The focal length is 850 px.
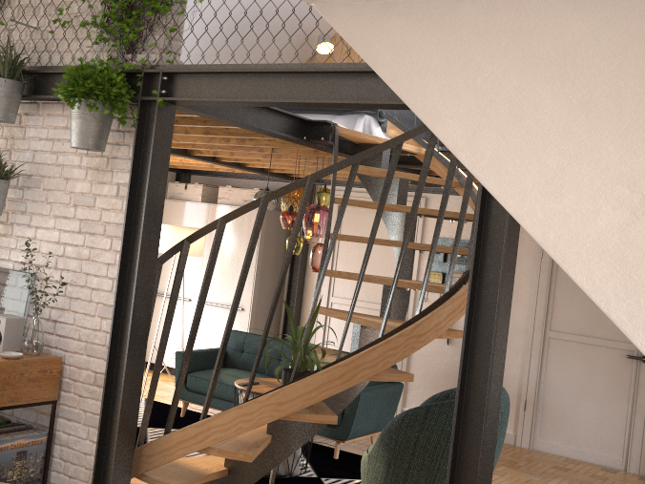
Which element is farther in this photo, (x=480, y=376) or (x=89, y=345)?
(x=89, y=345)

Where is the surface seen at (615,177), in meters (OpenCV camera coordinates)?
(0.45, -0.10, 1.28)

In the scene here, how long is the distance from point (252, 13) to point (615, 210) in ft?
25.0

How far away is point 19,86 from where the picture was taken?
15.6 ft

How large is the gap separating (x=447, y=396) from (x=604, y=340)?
262 centimetres

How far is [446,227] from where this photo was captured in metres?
8.63

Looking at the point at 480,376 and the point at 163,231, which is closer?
the point at 480,376

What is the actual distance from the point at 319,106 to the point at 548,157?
8.44 feet

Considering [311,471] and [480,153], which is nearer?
[480,153]

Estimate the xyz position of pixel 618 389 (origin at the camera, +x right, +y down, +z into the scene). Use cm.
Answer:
(269, 134, 760)

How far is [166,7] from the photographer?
4.29m

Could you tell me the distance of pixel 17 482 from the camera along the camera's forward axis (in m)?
4.48

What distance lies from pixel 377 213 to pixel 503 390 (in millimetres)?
1624

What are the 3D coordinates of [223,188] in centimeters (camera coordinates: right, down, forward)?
(-111, -60, 955)

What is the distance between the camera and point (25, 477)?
4.52 meters

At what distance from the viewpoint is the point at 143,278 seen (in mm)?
4301

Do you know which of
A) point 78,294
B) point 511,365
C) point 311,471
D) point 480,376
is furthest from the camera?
point 511,365

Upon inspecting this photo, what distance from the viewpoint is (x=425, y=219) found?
8760mm

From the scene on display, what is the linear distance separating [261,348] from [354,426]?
2.74 meters

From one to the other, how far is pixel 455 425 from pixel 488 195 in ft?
2.99

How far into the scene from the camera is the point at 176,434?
4.33m

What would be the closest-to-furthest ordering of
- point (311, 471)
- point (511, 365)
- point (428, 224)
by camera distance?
point (311, 471) < point (511, 365) < point (428, 224)

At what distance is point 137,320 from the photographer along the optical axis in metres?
4.30
